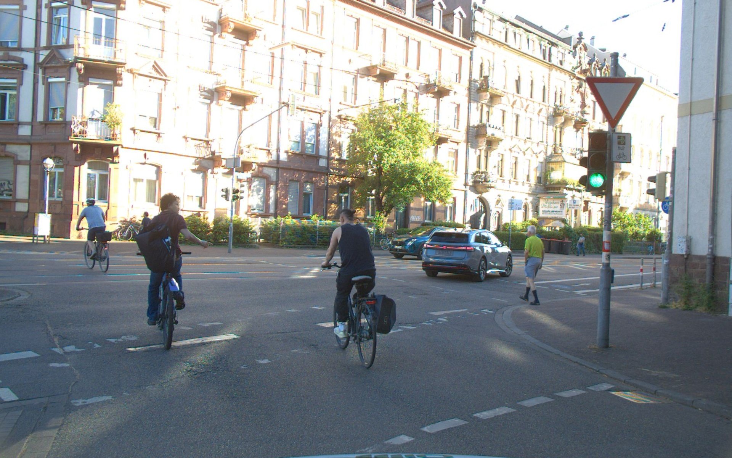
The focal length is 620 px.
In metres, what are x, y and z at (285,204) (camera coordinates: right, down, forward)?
(-5.30, -1.21, 37.84)

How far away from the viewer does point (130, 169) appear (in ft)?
102

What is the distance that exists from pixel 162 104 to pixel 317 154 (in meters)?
10.5

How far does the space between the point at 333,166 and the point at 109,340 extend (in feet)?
109

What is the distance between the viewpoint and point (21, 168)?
31.3 meters

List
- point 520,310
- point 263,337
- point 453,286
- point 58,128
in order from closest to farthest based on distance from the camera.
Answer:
point 263,337 → point 520,310 → point 453,286 → point 58,128

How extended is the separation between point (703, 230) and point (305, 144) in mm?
28786

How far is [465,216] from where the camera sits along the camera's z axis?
166ft

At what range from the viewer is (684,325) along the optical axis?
417 inches

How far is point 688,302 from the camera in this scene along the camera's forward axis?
41.4ft

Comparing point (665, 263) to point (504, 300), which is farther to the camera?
point (504, 300)

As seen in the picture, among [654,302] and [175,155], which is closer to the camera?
[654,302]

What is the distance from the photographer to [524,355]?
8327 mm

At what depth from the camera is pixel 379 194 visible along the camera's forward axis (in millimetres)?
37759

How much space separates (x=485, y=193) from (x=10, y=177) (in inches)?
1382

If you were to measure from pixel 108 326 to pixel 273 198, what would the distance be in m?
29.3

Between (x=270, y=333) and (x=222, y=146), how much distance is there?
90.5 ft

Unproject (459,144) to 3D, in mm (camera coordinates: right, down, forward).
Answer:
(7072, -6203, 49858)

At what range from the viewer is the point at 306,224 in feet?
111

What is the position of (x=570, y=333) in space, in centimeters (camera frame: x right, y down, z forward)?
(331, 171, 1028)

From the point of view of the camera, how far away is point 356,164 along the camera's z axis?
39.5 meters

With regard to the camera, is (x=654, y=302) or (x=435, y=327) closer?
(x=435, y=327)

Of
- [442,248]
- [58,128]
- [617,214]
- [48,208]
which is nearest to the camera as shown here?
[442,248]
